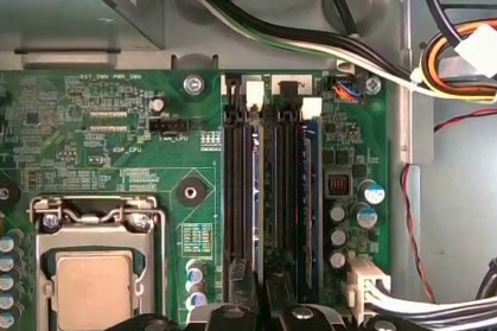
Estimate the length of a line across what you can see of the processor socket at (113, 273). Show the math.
Actual size: about 5.0 cm
Edge pixels: (36, 277), (165, 271)
Size in the image = sqrt((165 - 36)^2 + (277 - 271)^2) = 129 px
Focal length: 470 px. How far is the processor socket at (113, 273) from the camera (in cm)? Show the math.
Distance from the camera = focal length * actual size / size in the image = 470 * 5.0 / 129 = 18.2 cm
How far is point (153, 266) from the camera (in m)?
0.185
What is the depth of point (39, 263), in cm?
18.2
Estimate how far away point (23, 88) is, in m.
0.189
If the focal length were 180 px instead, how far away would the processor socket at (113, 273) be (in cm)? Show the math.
Distance from the camera = focal length * actual size / size in the image = 180 * 5.0 / 129 = 7.0 cm
